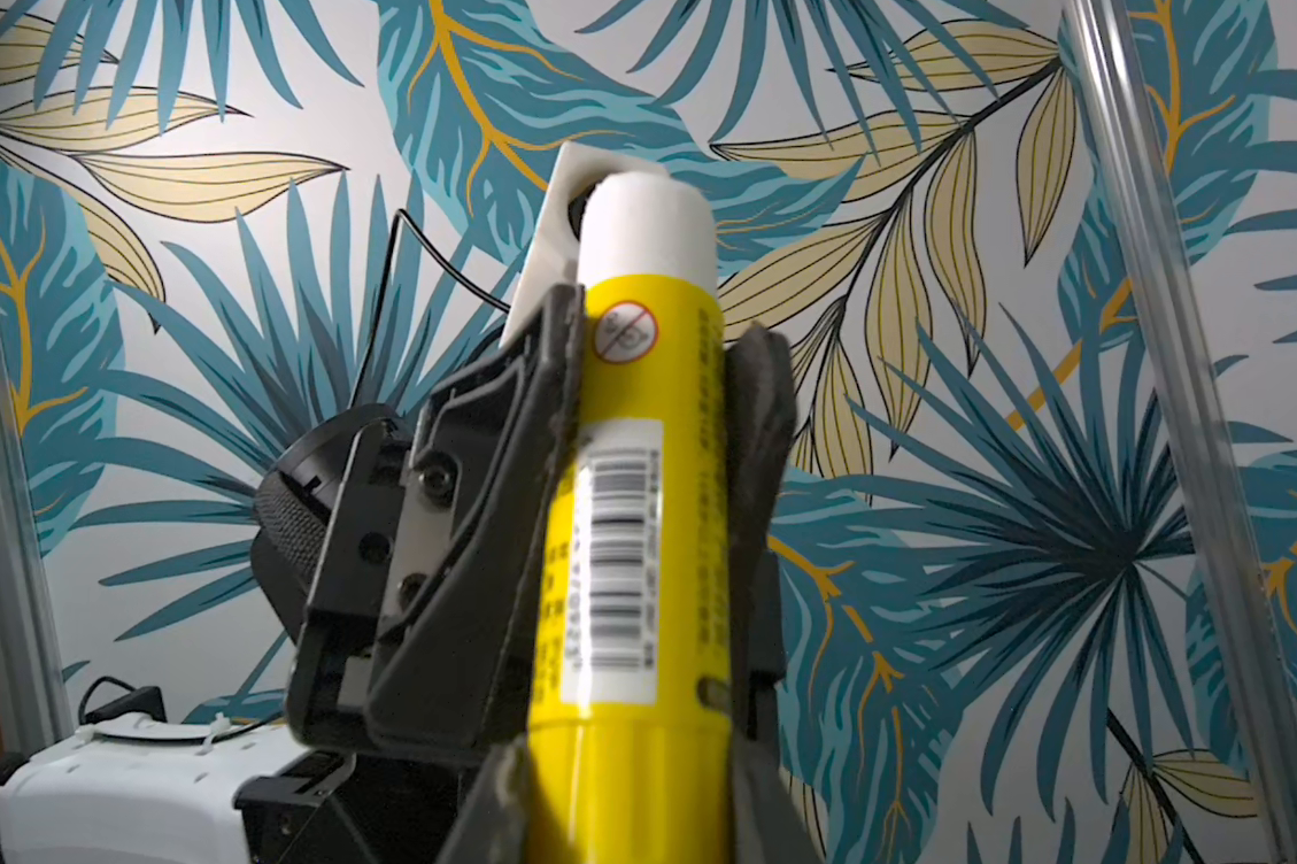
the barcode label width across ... 1.1 cm
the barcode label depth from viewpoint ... 9.3 cm
